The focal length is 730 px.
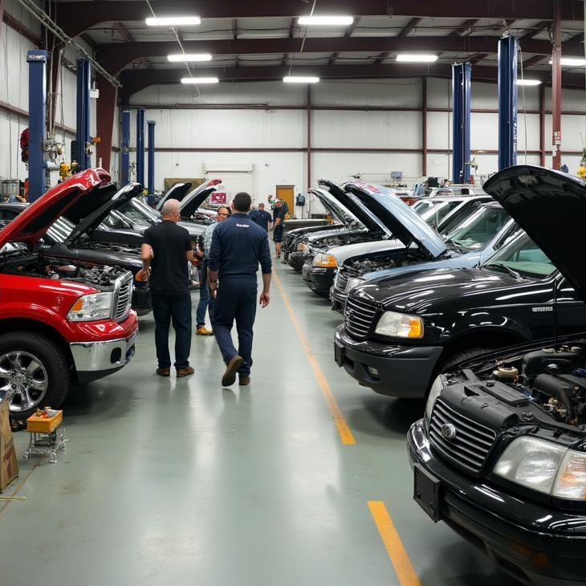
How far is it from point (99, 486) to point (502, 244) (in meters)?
4.19

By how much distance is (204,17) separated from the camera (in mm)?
19576

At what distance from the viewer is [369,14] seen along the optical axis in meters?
19.5

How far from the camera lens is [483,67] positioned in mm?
30369

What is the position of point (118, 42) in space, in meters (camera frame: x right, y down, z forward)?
(-6.26, -9.00, 25.49)

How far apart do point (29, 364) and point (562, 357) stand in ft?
12.4

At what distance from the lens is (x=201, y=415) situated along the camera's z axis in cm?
599

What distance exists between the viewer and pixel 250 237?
667cm

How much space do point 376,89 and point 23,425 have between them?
28094mm

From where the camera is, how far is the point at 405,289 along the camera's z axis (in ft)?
18.0

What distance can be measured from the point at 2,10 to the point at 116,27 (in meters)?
7.50

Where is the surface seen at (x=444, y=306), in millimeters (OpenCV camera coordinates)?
(1049, 89, 5109)

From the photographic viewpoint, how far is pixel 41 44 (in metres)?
20.5

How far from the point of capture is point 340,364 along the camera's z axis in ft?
19.1

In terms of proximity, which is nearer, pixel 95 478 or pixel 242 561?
pixel 242 561

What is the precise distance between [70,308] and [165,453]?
1.30m

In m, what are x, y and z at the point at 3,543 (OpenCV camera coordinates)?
(-1.46, 1.25, 3.70)

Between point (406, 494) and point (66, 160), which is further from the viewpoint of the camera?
point (66, 160)

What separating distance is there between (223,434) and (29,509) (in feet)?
5.56

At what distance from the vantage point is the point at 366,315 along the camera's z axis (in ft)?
18.2

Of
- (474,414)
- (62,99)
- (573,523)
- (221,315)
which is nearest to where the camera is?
(573,523)

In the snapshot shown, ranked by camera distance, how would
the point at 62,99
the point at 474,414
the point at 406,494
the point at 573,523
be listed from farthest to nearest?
the point at 62,99 → the point at 406,494 → the point at 474,414 → the point at 573,523
